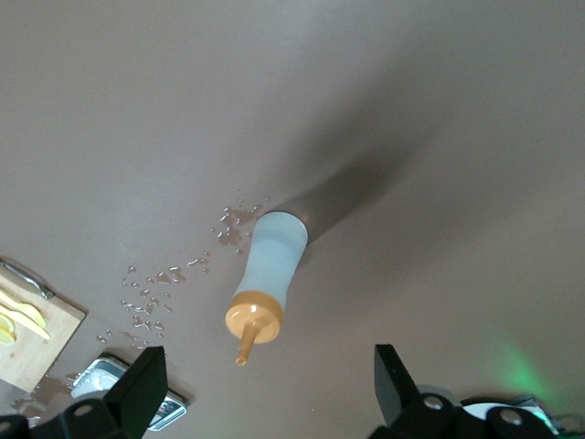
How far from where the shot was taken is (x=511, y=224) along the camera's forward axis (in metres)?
0.41

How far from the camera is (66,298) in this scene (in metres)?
0.60

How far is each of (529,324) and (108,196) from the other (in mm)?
608

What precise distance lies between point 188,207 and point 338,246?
205 mm

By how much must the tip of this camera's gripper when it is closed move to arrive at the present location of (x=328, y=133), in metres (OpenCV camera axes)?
(0.048, -0.156, 0.226)

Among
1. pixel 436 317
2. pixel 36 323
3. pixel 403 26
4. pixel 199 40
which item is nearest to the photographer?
pixel 403 26

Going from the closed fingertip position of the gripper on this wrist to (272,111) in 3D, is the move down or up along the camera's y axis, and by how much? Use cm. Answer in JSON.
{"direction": "up", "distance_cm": 17.9}

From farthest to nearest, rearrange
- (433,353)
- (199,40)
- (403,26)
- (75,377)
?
(75,377) → (433,353) → (199,40) → (403,26)

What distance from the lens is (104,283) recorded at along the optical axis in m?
0.57

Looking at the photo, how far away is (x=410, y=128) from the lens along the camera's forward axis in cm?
37.4

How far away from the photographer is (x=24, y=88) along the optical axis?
0.41 m

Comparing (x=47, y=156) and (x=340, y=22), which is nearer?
(x=340, y=22)

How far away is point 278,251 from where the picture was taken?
391 millimetres

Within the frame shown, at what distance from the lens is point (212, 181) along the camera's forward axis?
17.42 inches

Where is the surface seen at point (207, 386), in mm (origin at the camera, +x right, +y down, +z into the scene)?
(-170, 322, 684)

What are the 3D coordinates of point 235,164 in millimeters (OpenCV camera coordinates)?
(-71, -68, 426)

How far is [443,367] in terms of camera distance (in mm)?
559

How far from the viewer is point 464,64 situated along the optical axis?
1.098 ft

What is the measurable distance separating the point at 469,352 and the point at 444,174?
30.5 centimetres

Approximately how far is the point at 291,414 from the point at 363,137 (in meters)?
0.57

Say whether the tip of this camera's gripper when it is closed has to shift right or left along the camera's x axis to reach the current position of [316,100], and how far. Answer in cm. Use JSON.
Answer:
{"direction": "right", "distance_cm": 3.4}

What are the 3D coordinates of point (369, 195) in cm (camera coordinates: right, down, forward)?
(8.9, -3.1, 42.1)

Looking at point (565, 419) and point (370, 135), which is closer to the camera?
point (370, 135)

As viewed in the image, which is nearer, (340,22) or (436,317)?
(340,22)

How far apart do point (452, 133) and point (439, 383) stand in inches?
16.79

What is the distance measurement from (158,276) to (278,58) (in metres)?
0.37

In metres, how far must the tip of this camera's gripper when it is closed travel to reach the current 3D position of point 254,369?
0.52
